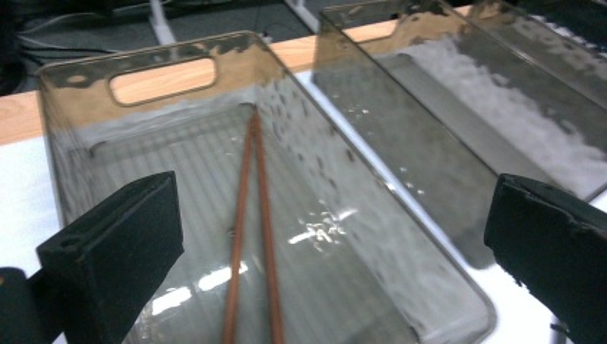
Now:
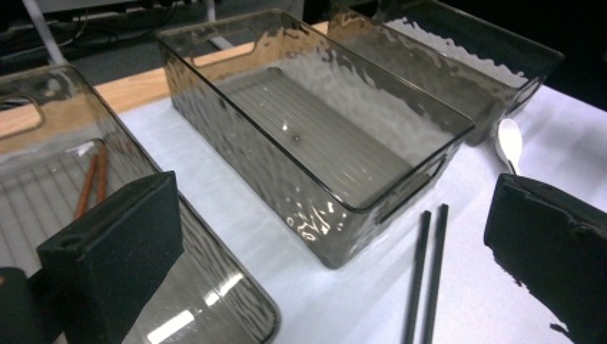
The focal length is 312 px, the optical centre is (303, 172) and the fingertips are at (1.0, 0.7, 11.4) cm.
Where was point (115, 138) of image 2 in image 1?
[282, 105]
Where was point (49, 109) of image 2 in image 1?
[225, 71]
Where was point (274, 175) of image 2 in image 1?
[434, 167]
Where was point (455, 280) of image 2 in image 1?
out of view
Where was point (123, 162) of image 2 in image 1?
[279, 129]
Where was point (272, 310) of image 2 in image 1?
[488, 304]
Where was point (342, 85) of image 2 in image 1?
[487, 84]
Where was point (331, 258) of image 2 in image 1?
[477, 257]
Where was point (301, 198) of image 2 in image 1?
[464, 195]
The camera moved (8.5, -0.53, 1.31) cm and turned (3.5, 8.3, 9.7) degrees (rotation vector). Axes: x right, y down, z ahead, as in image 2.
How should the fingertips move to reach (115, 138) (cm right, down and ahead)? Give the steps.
Same point in image 1: (282, 105)
Lens distortion: small
Corrected for the turn = (282, 105) rotated by (-3.5, -8.3, -9.7) degrees = (227, 132)
Parallax in x = 227 - 115 = 112 px
Pixels from centre = 227 - 303 = -76 px
Depth = (focal length · move right - pixels from centre · move ahead) / parallax = (312 · 8.5 - (-76) · 1.31) / 112 = (2652 - (-99.56)) / 112 = 2751.56 / 112 = 24.6 cm
Right of the camera ≈ -15.0 cm
Down from the camera ≈ -2.7 cm
Offset = (right, down, depth) - fingertips = (-15.0, -2.7, 24.6) - (1.0, 0.7, 11.4) = (-16.0, -3.4, 13.2) cm
Between the fingers? no
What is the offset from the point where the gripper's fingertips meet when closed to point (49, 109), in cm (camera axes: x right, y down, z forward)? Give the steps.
Same point in image 1: (225, 71)
Lens distortion: small
Corrected for the turn = (225, 71) rotated by (-3.5, -8.3, -9.7) degrees = (162, 106)
Parallax in x = 162 - 49 = 113 px
Pixels from centre = 162 - 303 = -141 px
Depth = (focal length · move right - pixels from centre · move ahead) / parallax = (312 · 8.5 - (-141) · 1.31) / 113 = (2652 - (-184.71)) / 113 = 2836.71 / 113 = 25.1 cm
Right of the camera ≈ -20.7 cm
Down from the camera ≈ -5.1 cm
Offset = (right, down, depth) - fingertips = (-20.7, -5.1, 25.1) - (1.0, 0.7, 11.4) = (-21.7, -5.8, 13.7) cm
Between the fingers? no
